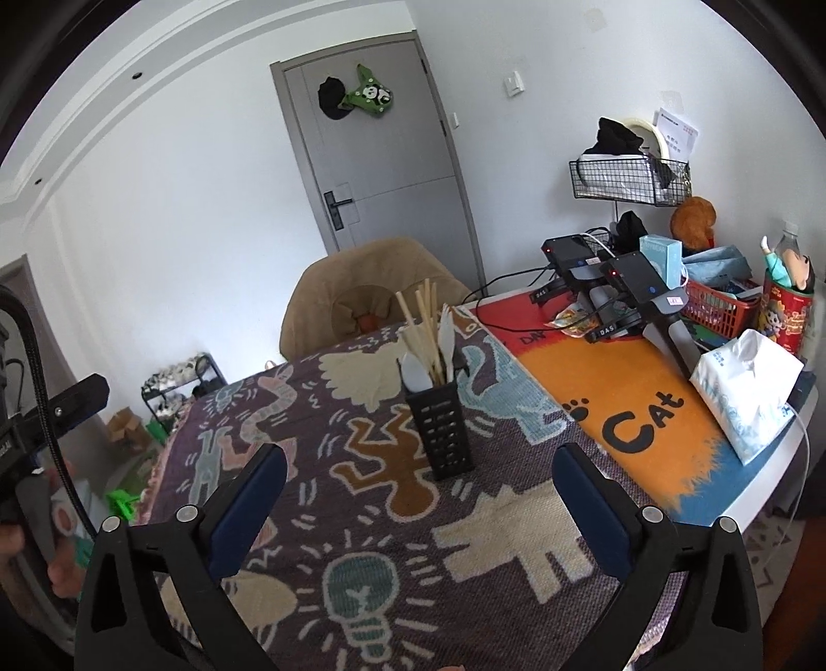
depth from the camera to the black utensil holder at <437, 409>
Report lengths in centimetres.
27.9 centimetres
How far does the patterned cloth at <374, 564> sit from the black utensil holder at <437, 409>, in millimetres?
164 millimetres
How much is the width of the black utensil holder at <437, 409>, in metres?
0.043 metres
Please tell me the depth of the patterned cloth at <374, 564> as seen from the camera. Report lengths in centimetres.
25.3 centimetres
